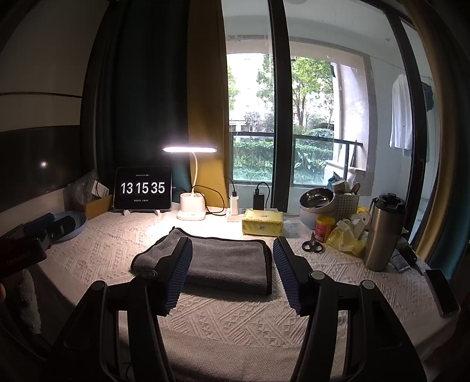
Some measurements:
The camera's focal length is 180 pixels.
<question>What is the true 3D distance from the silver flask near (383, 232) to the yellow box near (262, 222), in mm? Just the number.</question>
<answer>329</answer>
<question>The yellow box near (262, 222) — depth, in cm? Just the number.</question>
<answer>51.1</answer>
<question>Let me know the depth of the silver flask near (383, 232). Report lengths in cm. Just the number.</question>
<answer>27.9</answer>
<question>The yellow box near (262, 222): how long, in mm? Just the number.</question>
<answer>119</answer>
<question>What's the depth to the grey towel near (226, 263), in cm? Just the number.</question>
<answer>37.7</answer>
